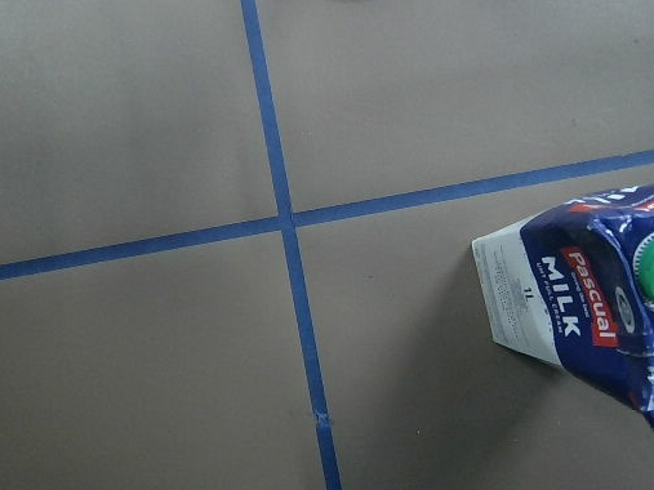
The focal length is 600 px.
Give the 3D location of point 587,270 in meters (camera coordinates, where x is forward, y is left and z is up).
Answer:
(0.248, -0.110, -0.011)

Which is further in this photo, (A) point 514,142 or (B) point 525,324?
(A) point 514,142

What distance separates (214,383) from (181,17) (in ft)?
0.813

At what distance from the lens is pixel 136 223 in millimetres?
406

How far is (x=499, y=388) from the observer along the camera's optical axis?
39.6 cm

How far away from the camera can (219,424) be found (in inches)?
15.76

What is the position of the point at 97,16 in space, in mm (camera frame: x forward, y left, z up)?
(412, 156, 156)

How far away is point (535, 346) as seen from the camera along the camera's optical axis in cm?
30.9

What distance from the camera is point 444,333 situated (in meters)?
0.398

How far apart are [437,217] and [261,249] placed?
121 mm

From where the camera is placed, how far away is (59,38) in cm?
41.2

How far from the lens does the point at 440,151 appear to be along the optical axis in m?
0.403

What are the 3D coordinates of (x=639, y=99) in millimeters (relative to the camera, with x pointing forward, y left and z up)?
(400, -214, 99)

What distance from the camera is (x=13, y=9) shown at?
16.29 inches

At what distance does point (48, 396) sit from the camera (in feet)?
1.324

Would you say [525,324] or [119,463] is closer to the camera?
[525,324]

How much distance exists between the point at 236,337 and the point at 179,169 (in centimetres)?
11.8

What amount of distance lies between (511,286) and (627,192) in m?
0.081

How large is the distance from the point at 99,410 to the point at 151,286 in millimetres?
87

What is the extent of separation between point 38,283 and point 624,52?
426mm

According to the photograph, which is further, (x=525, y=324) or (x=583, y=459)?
(x=583, y=459)
